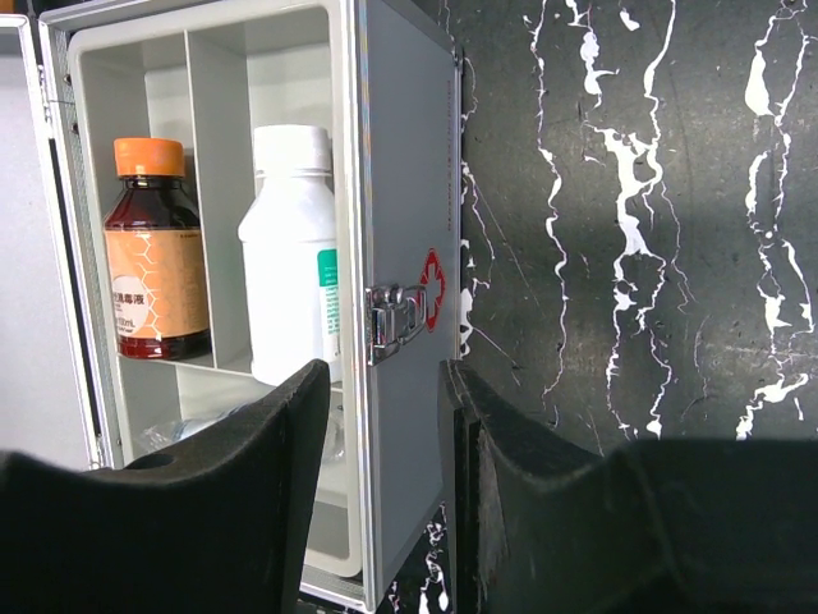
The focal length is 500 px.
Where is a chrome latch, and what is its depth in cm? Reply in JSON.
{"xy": [396, 307], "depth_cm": 19.6}
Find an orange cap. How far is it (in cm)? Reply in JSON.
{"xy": [141, 156], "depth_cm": 21.7}
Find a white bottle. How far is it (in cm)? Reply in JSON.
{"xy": [288, 227], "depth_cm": 18.4}
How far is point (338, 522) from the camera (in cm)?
23.0
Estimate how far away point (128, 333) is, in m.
0.23
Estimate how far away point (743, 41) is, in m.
0.22
